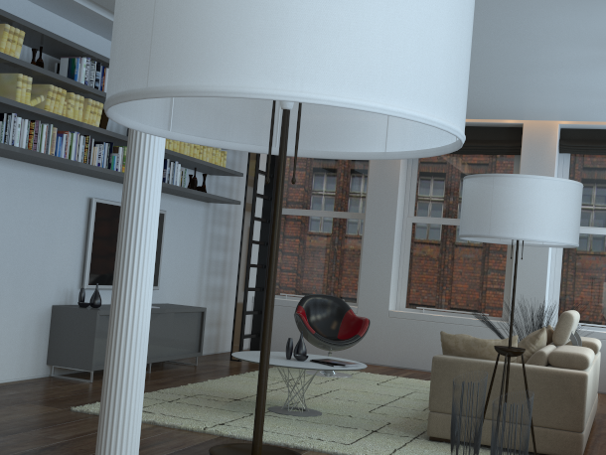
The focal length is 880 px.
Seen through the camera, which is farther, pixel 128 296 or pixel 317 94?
pixel 128 296

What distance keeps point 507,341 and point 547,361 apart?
307 mm

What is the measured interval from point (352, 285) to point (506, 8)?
5.67 meters

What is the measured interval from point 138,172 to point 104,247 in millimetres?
4281

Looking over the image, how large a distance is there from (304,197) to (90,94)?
188 inches

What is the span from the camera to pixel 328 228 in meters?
11.4

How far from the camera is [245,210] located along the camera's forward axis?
390 inches

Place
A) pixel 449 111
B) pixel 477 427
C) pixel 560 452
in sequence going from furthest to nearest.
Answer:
pixel 560 452 > pixel 477 427 > pixel 449 111

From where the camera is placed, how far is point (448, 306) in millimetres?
10781

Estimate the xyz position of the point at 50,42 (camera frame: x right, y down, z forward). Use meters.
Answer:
(-1.93, -1.41, 6.70)

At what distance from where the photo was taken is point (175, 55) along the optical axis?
1.44 m

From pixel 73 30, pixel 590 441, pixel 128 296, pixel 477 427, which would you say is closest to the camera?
pixel 477 427

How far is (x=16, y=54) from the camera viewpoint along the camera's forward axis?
20.4 ft

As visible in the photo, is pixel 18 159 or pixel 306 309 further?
pixel 306 309

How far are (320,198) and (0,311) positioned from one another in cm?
545

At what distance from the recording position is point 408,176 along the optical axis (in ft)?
36.3

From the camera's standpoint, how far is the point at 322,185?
11507 mm

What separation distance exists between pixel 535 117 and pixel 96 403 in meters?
6.01

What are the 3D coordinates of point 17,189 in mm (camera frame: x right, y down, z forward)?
(-2242, -300, 6897)

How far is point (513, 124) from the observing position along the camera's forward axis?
34.2ft

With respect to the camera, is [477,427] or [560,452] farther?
[560,452]

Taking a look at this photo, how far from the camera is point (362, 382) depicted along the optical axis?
8.70 meters

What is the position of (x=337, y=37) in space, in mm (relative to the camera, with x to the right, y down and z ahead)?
(54, -302, 1401)
